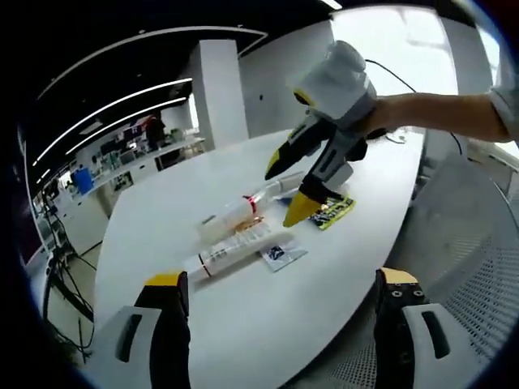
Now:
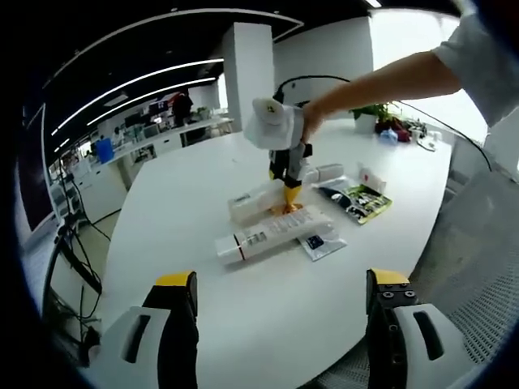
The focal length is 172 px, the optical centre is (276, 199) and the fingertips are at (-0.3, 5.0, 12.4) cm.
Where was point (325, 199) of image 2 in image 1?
[286, 210]
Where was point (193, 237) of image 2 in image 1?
[166, 259]
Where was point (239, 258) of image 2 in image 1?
[205, 275]
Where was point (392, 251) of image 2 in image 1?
[356, 252]
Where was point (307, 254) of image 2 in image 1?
[268, 265]
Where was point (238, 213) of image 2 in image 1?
[206, 232]
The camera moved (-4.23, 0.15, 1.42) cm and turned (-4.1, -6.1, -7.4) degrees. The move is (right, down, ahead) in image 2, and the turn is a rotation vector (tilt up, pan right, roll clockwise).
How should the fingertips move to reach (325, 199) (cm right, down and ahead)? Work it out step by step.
Same point in image 1: (286, 210)
Lens distortion: too large to triangulate
Depth by eye ≈ 35.4 cm
Right of the camera ≈ 10.3 cm
Down from the camera ≈ 0.0 cm
Offset = (right, down, depth) − fingertips = (10.3, 0.0, 35.4) − (-0.3, 5.0, 12.4) = (10.6, -5.0, 23.0) cm
Between the fingers? no
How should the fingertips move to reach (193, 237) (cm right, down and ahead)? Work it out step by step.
Same point in image 1: (166, 259)
Lens distortion: too large to triangulate
Depth by eye ≈ 28.5 cm
Right of the camera ≈ -15.4 cm
Down from the camera ≈ 6.8 cm
Offset = (right, down, depth) − fingertips = (-15.4, 6.8, 28.5) − (-0.3, 5.0, 12.4) = (-15.1, 1.8, 16.1) cm
Between the fingers? no
